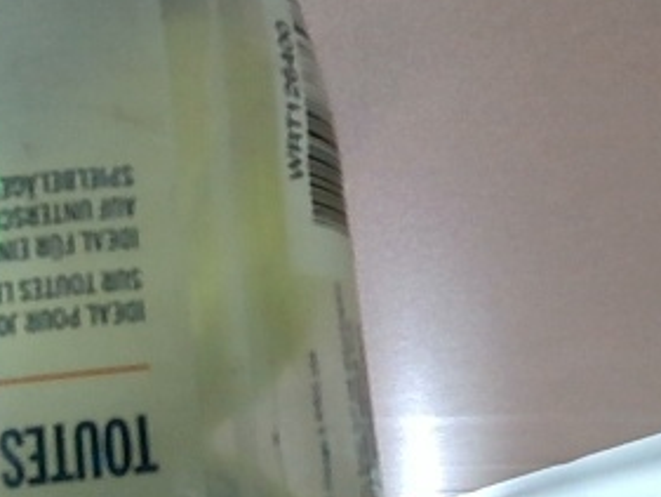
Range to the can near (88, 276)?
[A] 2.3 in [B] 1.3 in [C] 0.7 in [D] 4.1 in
[D]
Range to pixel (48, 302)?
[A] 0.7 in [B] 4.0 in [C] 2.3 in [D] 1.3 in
[B]
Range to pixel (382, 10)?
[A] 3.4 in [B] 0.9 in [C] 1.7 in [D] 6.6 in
[D]
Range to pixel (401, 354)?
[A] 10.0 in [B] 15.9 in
[B]
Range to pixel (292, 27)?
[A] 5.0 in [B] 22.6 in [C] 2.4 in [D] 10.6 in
[A]
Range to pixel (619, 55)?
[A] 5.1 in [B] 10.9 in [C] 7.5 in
[C]
